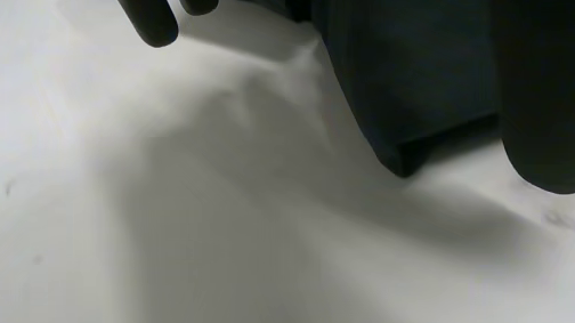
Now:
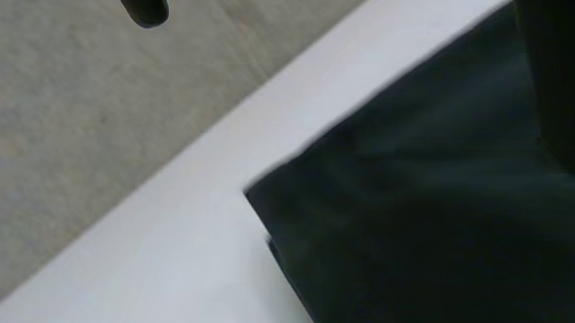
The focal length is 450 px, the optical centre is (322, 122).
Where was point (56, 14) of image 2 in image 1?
out of view
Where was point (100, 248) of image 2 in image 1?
out of view
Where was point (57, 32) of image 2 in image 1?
out of view
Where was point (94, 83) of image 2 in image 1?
out of view
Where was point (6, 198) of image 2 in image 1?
out of view
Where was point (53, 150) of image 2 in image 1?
out of view
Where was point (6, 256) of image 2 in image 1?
out of view
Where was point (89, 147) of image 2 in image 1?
out of view
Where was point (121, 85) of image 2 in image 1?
out of view
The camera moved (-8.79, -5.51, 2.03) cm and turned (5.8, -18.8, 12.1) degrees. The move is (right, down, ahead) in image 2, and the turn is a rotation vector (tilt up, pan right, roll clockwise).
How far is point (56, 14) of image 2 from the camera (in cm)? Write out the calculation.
Match in image 1: out of view, so can't triangulate
Depth ≈ 54.0 cm
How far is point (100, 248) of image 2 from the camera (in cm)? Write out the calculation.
Match in image 1: out of view, so can't triangulate
Depth ≈ 53.7 cm
